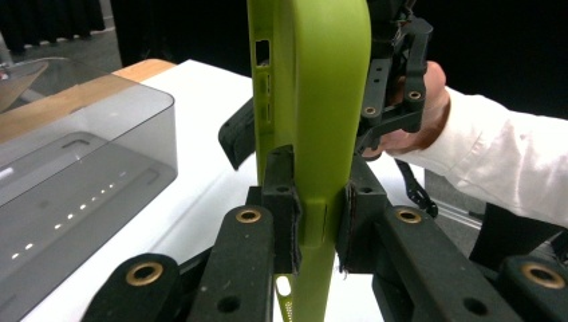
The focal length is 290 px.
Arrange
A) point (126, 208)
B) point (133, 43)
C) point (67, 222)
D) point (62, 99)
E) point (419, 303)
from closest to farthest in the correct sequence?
1. point (419, 303)
2. point (67, 222)
3. point (126, 208)
4. point (62, 99)
5. point (133, 43)

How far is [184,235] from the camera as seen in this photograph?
288 millimetres

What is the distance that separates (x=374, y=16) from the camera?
168mm

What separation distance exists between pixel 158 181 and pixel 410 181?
28.5 cm

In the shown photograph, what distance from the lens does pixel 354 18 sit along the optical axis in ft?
0.19

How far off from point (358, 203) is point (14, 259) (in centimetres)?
23.3

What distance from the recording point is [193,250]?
0.28 m

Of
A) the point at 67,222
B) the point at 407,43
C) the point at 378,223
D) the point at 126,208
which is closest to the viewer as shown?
the point at 378,223

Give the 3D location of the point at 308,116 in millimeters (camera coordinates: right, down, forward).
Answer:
(6, -11, 68)

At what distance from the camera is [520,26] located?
691 millimetres

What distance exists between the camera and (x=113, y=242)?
0.27 metres

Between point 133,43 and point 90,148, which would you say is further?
point 133,43

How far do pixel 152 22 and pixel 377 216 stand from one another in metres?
1.53

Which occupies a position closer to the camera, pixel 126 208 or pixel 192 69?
pixel 126 208

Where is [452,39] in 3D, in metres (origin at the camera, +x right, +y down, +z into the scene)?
(0.454, -0.329, 0.780)

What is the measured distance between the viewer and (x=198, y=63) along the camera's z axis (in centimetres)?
62.9

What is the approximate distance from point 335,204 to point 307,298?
43 mm

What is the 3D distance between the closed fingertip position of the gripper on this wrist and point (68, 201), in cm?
19.7

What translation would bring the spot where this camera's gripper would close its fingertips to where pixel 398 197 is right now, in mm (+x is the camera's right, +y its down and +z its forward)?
(138, 40, 263)

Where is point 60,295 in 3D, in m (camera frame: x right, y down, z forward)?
(-0.175, 0.105, 0.226)

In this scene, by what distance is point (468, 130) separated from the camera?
0.893 ft

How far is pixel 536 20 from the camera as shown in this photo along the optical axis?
2.204 feet

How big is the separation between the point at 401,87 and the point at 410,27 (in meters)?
0.04

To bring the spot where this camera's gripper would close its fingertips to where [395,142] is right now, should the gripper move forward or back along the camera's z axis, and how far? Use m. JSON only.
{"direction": "forward", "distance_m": 0.128}

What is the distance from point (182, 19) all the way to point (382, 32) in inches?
51.38

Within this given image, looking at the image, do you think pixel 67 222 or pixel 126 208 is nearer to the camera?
pixel 67 222

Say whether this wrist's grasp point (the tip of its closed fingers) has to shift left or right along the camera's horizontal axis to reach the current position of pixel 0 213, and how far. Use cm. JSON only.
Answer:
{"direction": "left", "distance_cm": 17.6}
